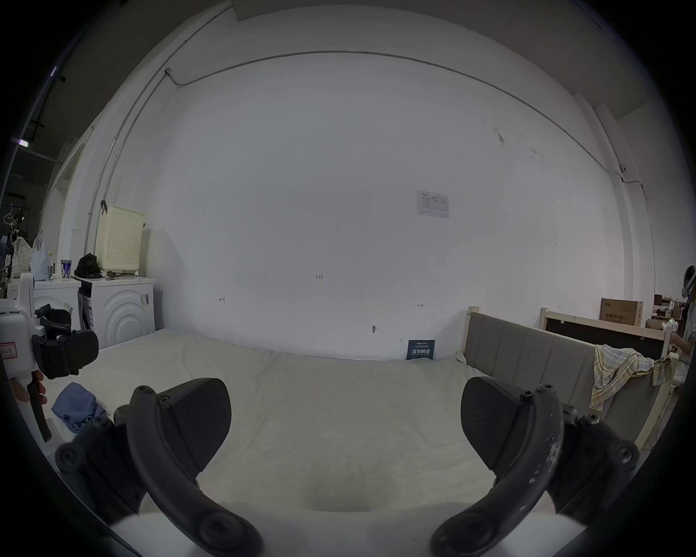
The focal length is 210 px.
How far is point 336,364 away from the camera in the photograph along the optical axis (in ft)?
3.301

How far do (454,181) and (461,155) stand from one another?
0.868 ft

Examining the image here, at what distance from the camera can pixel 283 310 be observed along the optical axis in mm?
1171

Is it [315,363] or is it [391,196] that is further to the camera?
[391,196]

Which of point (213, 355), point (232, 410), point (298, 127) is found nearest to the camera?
point (232, 410)

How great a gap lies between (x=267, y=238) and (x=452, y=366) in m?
1.308

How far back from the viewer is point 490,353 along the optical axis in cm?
81.9

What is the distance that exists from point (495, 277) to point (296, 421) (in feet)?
4.628

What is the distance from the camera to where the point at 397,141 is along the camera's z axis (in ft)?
3.842

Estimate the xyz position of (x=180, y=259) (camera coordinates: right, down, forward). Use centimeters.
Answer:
(-122.2, -14.1, 117.3)

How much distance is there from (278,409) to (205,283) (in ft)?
3.368

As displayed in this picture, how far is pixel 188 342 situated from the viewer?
926 millimetres

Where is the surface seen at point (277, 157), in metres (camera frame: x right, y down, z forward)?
(-0.472, -0.814, 1.168)

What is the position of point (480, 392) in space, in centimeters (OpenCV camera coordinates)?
(5.7, 4.9, 6.8)

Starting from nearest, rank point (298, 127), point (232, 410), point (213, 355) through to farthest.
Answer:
point (232, 410) < point (213, 355) < point (298, 127)

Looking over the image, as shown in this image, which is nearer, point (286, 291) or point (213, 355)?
point (213, 355)

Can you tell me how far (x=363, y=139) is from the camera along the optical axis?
1.169 m

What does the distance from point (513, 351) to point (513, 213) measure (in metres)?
1.099

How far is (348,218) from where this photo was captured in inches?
46.30

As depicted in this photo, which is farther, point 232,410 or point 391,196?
point 391,196

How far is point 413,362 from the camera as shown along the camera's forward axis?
1085 mm

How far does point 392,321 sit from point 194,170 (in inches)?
72.19

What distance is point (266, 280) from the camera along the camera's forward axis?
1173 mm
